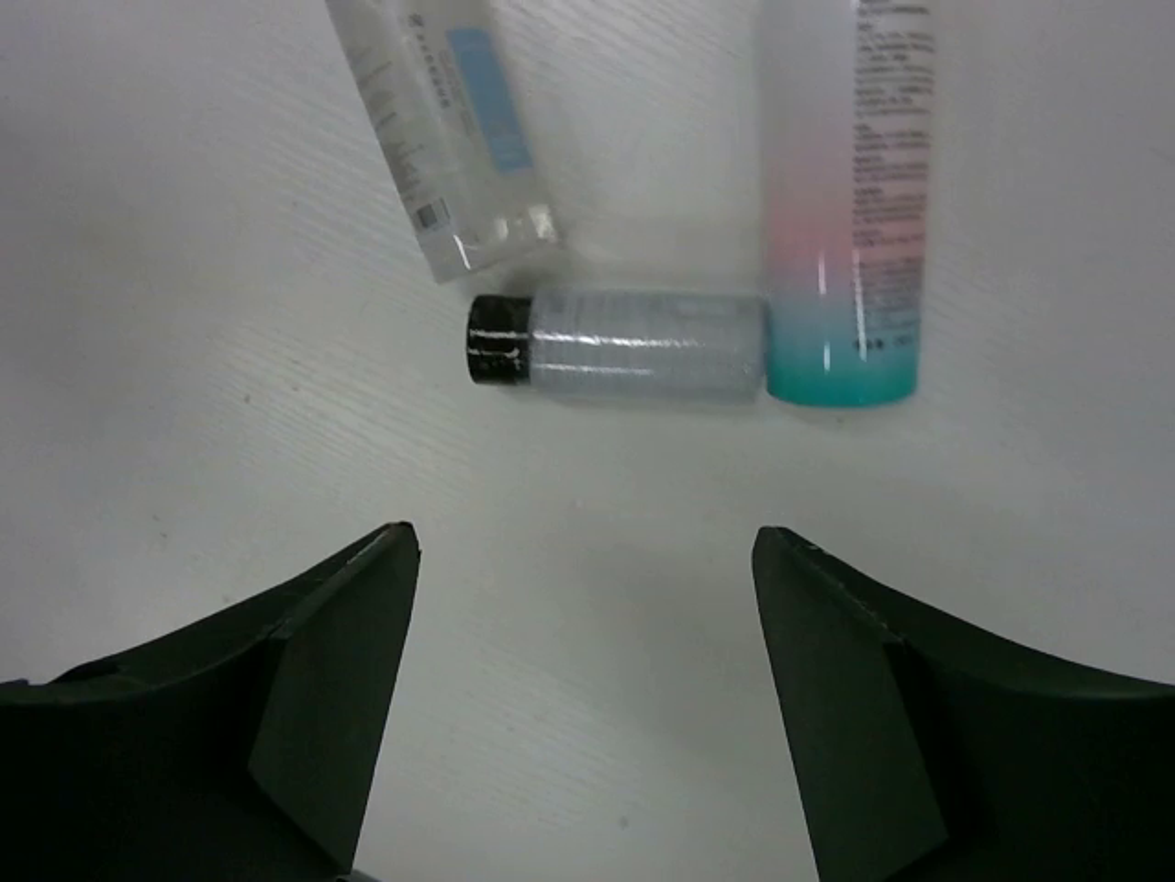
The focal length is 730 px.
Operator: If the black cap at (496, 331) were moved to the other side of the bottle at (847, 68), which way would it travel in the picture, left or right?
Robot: Right.
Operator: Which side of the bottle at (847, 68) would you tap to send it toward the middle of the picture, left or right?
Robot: Right.
